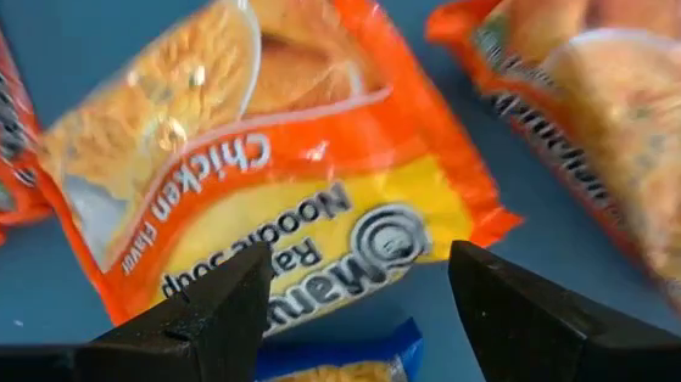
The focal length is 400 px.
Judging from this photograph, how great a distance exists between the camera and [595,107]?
104 millimetres

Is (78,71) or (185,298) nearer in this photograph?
(185,298)

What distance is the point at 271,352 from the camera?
0.520ft

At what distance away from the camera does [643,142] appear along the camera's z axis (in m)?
0.103

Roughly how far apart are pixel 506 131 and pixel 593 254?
5.3 centimetres

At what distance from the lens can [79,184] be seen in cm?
13.2

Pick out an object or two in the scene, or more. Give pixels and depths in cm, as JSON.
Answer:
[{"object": "orange chicken packet", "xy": [280, 178], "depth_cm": 11.4}]

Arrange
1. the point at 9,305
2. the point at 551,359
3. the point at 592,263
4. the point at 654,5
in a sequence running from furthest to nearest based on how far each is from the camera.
the point at 9,305, the point at 592,263, the point at 654,5, the point at 551,359

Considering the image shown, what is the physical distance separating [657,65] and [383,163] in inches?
2.81

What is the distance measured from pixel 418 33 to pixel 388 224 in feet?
0.228

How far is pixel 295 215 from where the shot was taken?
115 millimetres

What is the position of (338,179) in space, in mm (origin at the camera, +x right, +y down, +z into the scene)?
(-1, -3, 112)

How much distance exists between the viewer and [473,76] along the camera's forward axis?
11.9cm

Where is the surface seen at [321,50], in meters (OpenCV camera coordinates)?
(-0.006, -0.039, 0.111)

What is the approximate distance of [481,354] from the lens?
0.296ft

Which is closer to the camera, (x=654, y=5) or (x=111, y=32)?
(x=654, y=5)

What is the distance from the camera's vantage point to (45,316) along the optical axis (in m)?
0.180
